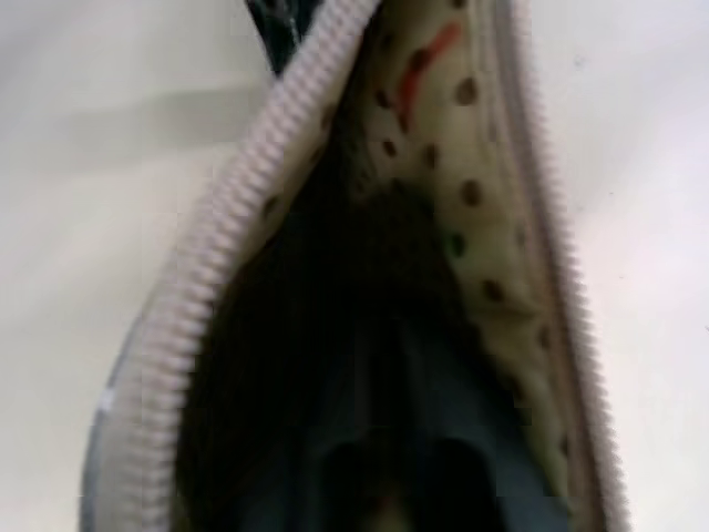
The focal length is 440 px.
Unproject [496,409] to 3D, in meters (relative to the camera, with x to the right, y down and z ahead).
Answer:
(0.021, 0.020, 0.061)

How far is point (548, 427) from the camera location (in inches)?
2.44

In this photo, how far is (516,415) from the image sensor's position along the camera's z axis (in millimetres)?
62

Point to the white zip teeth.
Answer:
(221, 278)

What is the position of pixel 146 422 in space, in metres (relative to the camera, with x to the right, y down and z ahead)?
(-0.029, 0.022, 0.061)

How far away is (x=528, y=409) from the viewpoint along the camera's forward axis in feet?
0.209

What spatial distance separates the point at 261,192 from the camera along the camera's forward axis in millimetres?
60

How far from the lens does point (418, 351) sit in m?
0.065

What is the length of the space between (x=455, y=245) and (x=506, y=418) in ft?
0.089

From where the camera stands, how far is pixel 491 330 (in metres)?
0.069

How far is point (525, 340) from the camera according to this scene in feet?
0.217

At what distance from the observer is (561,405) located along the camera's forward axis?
63 mm
